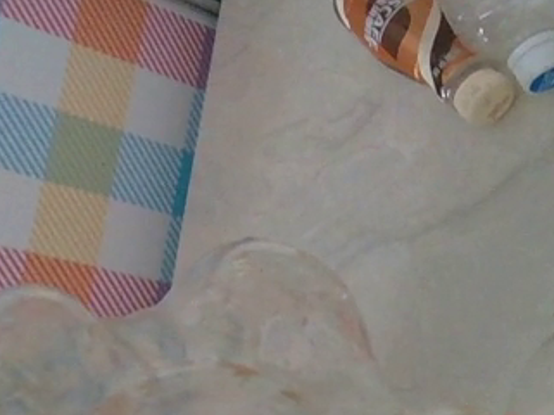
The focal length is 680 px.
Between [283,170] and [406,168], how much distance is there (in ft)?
0.532

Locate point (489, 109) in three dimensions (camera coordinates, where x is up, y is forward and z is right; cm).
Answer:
(5.9, 44.4, 12.8)

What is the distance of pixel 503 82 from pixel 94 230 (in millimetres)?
526

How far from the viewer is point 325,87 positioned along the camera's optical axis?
0.629 m

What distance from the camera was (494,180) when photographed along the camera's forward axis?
1.466ft

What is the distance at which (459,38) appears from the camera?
1.511ft

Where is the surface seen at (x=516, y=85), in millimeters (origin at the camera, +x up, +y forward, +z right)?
(74, 450, 146)

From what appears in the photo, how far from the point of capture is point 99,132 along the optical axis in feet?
2.711

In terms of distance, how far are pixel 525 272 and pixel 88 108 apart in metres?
0.578

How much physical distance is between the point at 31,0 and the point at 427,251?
573mm

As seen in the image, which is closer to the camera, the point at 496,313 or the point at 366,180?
the point at 496,313

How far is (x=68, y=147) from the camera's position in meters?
0.801

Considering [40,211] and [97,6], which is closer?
[40,211]

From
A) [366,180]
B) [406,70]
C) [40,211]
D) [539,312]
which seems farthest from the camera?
[40,211]

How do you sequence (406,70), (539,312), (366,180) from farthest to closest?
(366,180) → (406,70) → (539,312)

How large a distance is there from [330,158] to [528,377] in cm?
28.0

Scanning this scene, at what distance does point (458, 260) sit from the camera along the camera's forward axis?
1.484 feet

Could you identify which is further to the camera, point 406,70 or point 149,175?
point 149,175

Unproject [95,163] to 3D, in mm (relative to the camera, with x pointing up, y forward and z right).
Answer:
(54, 819, -223)

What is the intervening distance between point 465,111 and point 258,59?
1.142ft

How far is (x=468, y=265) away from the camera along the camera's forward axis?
0.444 meters

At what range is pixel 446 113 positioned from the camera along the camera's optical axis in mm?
498

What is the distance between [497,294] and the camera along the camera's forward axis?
42.0 cm
